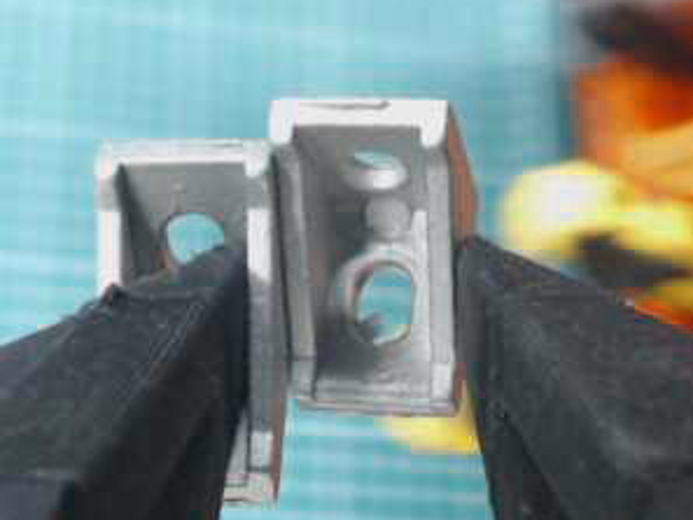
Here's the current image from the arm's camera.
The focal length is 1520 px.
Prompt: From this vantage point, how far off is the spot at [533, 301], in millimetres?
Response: 123 mm

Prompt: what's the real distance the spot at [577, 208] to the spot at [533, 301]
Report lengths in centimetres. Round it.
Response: 22 cm

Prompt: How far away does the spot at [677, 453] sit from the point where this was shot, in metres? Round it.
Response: 0.09 m

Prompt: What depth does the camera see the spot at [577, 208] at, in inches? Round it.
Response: 13 in

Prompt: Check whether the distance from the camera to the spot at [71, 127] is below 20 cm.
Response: No

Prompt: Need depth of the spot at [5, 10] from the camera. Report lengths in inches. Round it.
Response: 20 in

